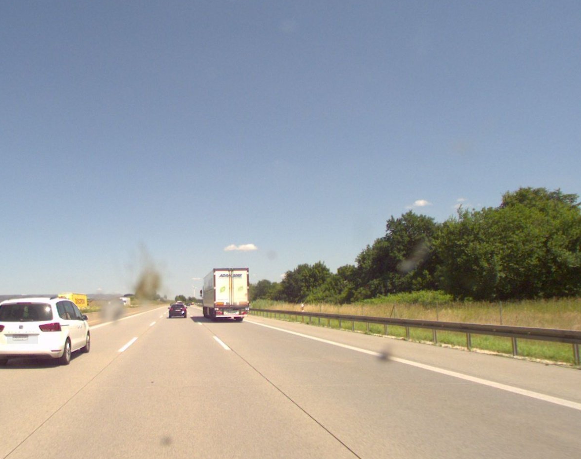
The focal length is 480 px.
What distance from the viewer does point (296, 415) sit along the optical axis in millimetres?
6141

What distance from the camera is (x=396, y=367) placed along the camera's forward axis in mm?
11162

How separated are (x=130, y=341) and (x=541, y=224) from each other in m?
34.9

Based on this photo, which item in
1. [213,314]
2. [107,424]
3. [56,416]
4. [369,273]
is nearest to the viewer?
[107,424]

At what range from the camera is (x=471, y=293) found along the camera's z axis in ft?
136

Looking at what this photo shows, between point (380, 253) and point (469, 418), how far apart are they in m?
71.3

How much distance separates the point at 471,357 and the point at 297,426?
29.2 feet

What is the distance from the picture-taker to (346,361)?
1209 cm

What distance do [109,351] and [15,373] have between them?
4780mm

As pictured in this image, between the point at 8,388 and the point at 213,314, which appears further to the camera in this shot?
the point at 213,314

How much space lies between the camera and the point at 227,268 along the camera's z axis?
34.3 meters

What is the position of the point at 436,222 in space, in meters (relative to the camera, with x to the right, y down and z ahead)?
(18.29, -0.40, 71.33)

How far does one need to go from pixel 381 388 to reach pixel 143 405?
413 cm

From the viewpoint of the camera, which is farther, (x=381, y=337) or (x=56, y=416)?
(x=381, y=337)

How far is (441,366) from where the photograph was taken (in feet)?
37.6

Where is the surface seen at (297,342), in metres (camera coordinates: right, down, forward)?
(0.17, 4.07, 17.58)

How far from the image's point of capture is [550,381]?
966cm

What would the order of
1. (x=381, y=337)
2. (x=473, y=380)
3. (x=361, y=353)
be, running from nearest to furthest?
1. (x=473, y=380)
2. (x=361, y=353)
3. (x=381, y=337)

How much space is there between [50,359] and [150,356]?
3805 mm

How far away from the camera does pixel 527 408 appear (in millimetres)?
7235

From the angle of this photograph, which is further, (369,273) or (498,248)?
(369,273)

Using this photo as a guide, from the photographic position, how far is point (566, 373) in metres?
10.7

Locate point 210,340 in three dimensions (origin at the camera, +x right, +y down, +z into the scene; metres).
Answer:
(-3.08, 4.20, 17.78)
